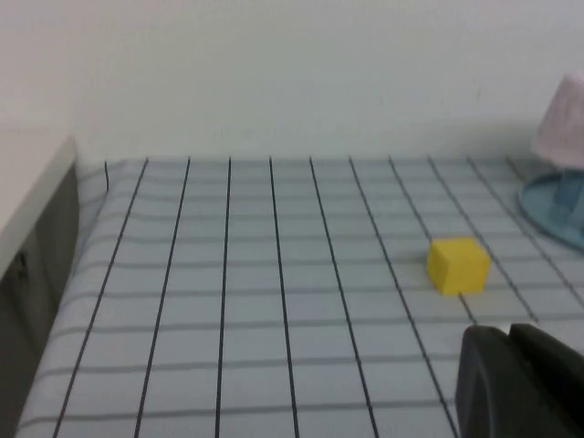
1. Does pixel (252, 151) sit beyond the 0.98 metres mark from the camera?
No
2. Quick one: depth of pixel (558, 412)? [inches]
The estimated depth of pixel (558, 412) from the camera is 3.1 inches.
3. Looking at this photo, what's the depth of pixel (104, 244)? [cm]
The camera sees pixel (104, 244) at a depth of 54.1 centimetres.
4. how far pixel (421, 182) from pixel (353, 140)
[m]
Straight-line distance, pixel (421, 182) to pixel (353, 140): 0.108 metres.
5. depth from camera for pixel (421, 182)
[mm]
The distance from the camera to pixel (421, 182) is 678 millimetres.
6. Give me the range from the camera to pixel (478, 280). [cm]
Measured from the camera, pixel (478, 280) is 48.0 centimetres away.
